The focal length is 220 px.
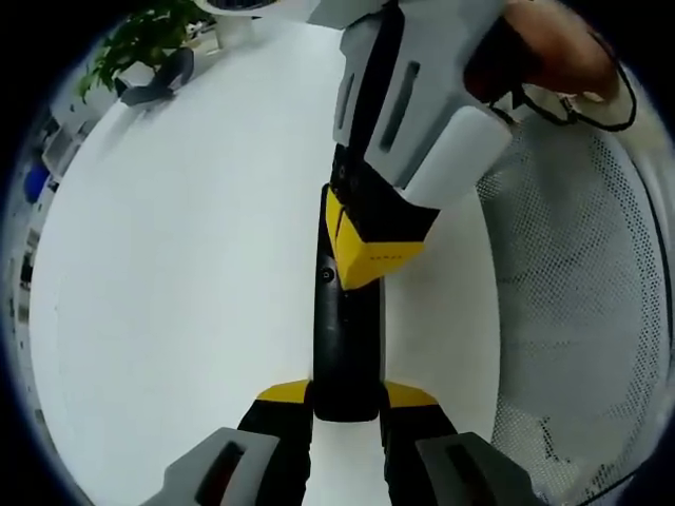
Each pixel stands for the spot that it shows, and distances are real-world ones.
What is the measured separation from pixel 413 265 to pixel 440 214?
0.050m

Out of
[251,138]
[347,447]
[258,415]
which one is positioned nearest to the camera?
[258,415]

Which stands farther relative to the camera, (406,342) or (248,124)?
(248,124)

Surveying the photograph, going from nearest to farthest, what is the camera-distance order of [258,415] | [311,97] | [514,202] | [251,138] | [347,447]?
1. [258,415]
2. [347,447]
3. [514,202]
4. [251,138]
5. [311,97]

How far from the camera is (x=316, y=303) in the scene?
113 mm

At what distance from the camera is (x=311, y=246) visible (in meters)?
0.148

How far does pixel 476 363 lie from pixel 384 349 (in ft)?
0.265

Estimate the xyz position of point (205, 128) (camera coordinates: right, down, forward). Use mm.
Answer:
(-165, -162, 178)

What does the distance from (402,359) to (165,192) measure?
254 millimetres

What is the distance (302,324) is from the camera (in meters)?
0.135

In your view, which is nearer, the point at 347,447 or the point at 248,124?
the point at 347,447

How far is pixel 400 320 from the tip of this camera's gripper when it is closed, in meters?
0.042

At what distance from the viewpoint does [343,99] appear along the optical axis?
76mm

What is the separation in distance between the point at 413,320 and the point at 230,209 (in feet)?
0.516

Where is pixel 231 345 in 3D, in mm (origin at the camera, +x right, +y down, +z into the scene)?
(-78, 51, 128)

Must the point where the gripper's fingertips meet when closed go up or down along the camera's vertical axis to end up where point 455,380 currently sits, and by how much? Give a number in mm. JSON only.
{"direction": "down", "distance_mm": 27}

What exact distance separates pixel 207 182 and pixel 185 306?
107 millimetres

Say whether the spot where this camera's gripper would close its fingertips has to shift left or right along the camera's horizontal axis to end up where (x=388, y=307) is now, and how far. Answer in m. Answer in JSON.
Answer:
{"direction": "right", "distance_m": 0.028}

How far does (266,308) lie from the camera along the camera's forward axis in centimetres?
13.6

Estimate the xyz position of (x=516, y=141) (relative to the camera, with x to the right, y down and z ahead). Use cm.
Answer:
(14.9, -11.3, 13.2)

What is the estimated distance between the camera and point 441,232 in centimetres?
15.7

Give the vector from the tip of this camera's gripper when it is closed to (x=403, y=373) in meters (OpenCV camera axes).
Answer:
(0.038, 0.017, 0.005)

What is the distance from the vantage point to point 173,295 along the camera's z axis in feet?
0.433

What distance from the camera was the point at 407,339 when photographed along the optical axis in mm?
135

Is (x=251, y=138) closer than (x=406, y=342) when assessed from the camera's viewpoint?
No

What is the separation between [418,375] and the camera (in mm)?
130

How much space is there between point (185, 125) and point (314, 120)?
178 mm
